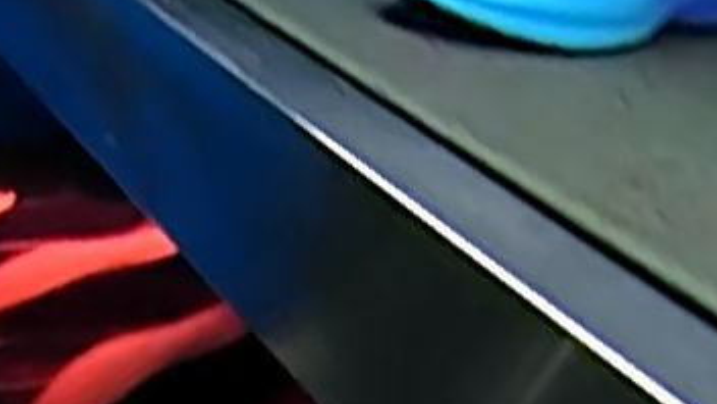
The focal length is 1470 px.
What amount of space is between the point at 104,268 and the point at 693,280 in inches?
33.76

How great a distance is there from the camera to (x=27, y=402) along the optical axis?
1154 mm

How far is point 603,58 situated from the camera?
0.69 m

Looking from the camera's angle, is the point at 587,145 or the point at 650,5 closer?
the point at 587,145

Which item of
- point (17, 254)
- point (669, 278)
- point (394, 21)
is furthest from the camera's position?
point (17, 254)

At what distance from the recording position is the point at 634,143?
22.61 inches

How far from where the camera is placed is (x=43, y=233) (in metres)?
1.31

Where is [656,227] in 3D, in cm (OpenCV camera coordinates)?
(9.8, 0.9, 49.9)

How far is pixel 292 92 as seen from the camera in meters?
0.55

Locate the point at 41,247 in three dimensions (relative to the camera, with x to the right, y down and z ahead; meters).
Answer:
(-0.276, 0.039, 1.260)

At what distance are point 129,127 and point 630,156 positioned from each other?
0.23m

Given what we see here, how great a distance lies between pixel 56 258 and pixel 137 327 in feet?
0.45

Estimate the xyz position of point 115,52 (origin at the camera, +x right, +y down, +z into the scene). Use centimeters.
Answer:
(-11.2, -6.9, 67.4)

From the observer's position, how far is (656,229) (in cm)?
49.8

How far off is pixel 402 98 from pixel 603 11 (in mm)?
161

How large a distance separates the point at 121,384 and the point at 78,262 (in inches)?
6.89

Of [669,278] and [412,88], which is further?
[412,88]

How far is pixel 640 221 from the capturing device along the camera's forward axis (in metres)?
0.50

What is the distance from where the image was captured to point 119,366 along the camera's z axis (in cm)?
113.8

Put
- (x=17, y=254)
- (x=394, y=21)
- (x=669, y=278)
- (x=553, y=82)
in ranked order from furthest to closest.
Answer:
1. (x=17, y=254)
2. (x=394, y=21)
3. (x=553, y=82)
4. (x=669, y=278)

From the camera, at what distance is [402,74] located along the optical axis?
61.5 centimetres

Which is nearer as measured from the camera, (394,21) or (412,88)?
(412,88)

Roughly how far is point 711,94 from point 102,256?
0.72m
